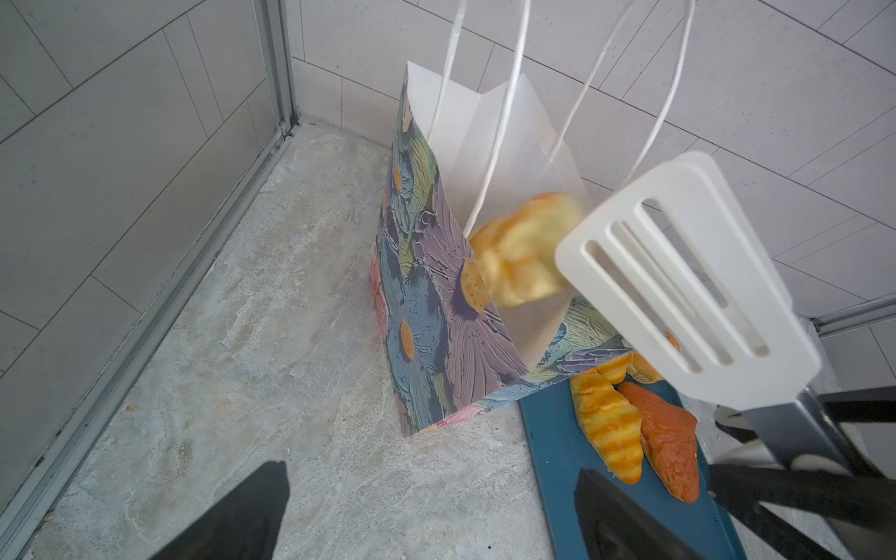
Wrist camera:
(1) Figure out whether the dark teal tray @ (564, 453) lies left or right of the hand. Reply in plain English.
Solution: Relative to my fingers, the dark teal tray @ (564, 453) is on my right.
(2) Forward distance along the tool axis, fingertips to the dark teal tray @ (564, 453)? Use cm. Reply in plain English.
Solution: Ignoring sideways offset, the dark teal tray @ (564, 453) is ahead of the fingertips along the gripper's pointing direction by 21.4 cm.
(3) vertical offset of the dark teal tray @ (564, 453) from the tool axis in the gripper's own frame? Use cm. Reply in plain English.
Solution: The up/down offset of the dark teal tray @ (564, 453) from the tool axis, in the gripper's own frame, is 26.1 cm down.
